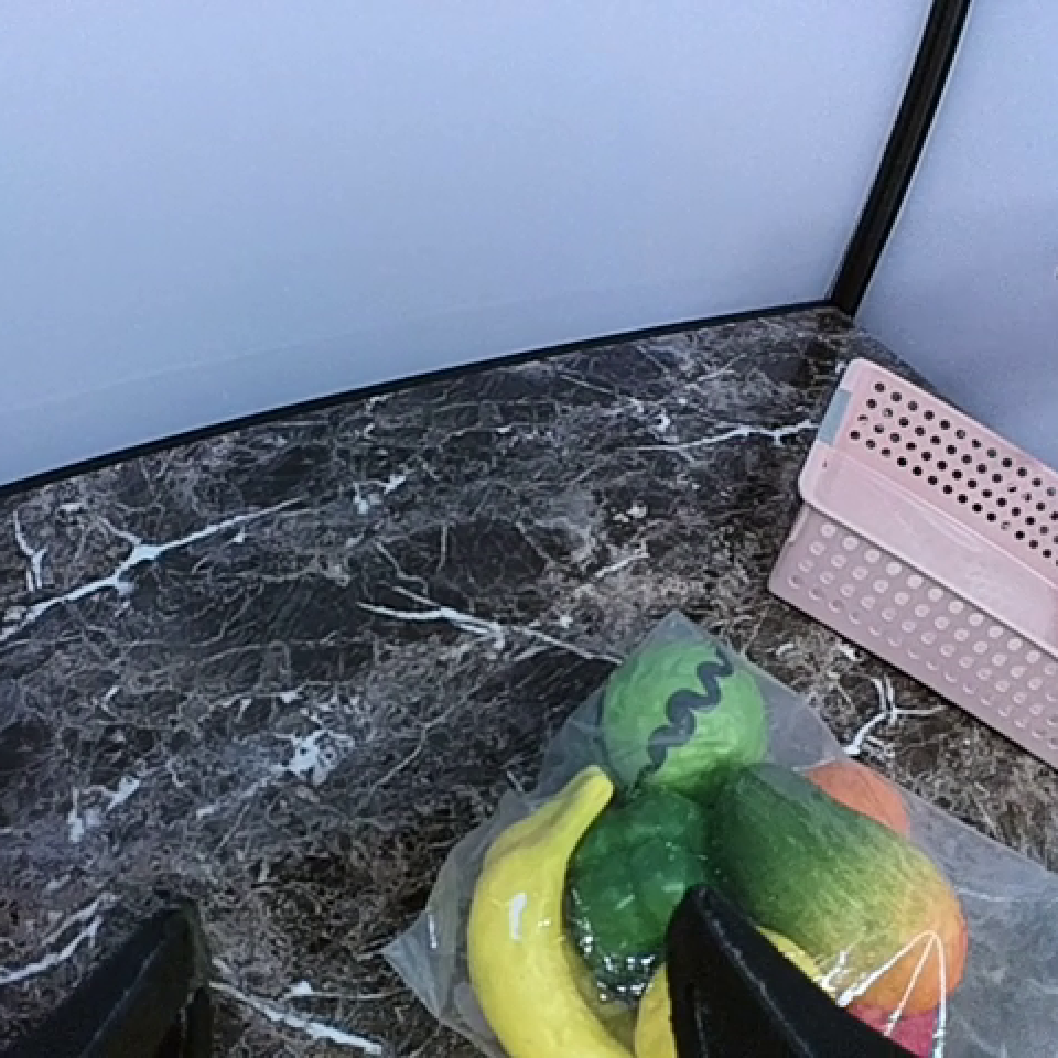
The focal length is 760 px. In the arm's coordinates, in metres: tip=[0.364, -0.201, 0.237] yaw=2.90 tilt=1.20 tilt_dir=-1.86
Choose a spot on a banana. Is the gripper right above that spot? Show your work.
Banana: at (527, 990)
Spot straight below the gripper: below the picture
Offset right in the picture ≈ 0.044 m
Offset up in the picture ≈ 0.018 m
Picture right, in the arm's axes = (cos(yaw), sin(yaw)) = (cos(2.90), sin(2.90)) = (-0.971, 0.239)
Picture up, in the arm's axes = (-sin(yaw), cos(yaw)) = (-0.239, -0.971)
Move = offset right × picture right + offset up × picture up = 0.044 × (-0.971, 0.239) + 0.018 × (-0.239, -0.971) = (-0.047, -0.007) m
New position = tip + move = (0.364, -0.201) + (-0.047, -0.007) = (0.317, -0.208) m
Distance to move = √((-0.047)² + (-0.007)²) = 0.048 m
Lined up (within 0.02 m)? 0.048 ≥ 0.02, so no
